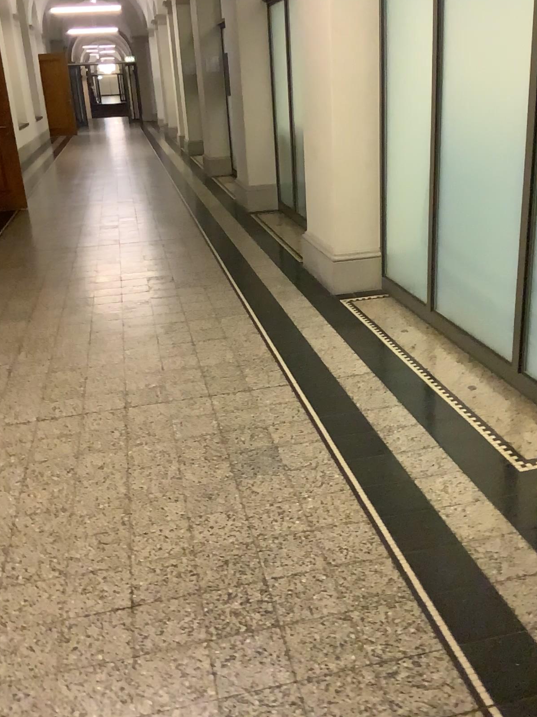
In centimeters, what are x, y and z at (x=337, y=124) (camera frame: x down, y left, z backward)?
(-154, -46, -467)

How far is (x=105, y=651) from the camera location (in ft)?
6.53

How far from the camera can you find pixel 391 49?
4.56 m

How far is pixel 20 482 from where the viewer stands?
113 inches

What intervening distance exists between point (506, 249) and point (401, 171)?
5.18 feet

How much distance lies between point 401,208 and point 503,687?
346 cm

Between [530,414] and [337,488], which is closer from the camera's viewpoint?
[337,488]

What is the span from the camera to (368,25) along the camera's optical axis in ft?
14.3

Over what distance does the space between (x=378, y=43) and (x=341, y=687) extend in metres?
3.96

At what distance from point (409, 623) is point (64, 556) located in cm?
113

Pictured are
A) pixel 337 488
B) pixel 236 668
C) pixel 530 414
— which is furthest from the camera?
pixel 530 414

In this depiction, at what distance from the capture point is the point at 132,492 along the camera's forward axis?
2.73 metres

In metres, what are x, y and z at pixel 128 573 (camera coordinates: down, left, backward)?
(0.68, 0.44, -2.30)

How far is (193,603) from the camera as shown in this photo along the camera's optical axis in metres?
2.14

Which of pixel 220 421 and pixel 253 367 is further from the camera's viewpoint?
pixel 253 367

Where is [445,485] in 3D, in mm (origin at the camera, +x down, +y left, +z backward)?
(466, -653, -2639)

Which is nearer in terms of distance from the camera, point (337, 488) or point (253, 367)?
point (337, 488)

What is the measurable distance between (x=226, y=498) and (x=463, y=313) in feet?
6.29

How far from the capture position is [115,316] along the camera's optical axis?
470 cm

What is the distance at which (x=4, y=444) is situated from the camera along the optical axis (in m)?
3.18

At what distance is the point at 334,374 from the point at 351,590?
5.37 feet

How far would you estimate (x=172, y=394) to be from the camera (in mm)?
3548

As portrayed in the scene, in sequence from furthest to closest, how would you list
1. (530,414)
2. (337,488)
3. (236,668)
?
(530,414), (337,488), (236,668)
